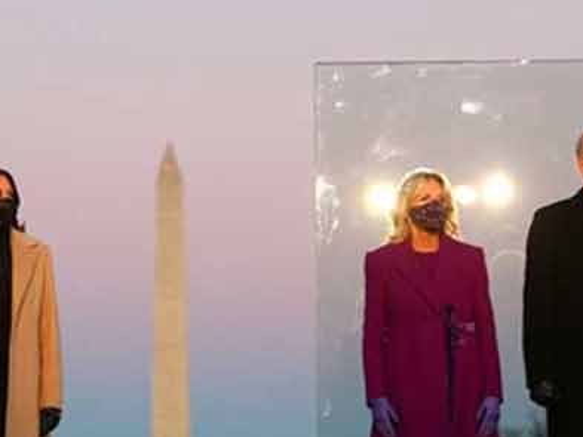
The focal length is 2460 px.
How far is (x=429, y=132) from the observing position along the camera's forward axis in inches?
434

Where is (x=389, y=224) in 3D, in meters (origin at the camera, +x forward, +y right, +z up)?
(10.84, 0.43, -0.03)

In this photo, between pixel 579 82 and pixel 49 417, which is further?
pixel 579 82

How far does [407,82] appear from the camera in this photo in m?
11.1

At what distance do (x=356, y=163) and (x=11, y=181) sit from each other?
199 cm

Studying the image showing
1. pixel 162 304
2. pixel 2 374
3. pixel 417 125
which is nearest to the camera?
pixel 2 374

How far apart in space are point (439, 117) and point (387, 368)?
179 cm

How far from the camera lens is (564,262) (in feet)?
31.0

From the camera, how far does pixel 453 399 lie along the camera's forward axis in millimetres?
9462

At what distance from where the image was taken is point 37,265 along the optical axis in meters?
9.46

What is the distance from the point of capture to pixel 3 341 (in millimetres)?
9350

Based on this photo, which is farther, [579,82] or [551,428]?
[579,82]

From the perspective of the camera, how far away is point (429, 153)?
10994 millimetres

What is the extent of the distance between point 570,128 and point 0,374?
3064mm

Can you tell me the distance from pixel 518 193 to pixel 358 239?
29.2 inches

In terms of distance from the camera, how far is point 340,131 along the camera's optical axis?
11.0 metres

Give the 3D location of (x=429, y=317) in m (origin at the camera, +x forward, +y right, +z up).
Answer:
(9.53, 0.53, -0.38)

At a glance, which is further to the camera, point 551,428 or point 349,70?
point 349,70

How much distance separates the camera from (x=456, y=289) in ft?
31.4

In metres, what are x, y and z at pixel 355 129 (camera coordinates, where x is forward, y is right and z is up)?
(10.99, 0.28, 0.40)

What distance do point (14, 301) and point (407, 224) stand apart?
158 cm

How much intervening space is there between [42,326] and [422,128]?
2.33 metres

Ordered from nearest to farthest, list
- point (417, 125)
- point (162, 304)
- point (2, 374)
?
point (2, 374), point (417, 125), point (162, 304)
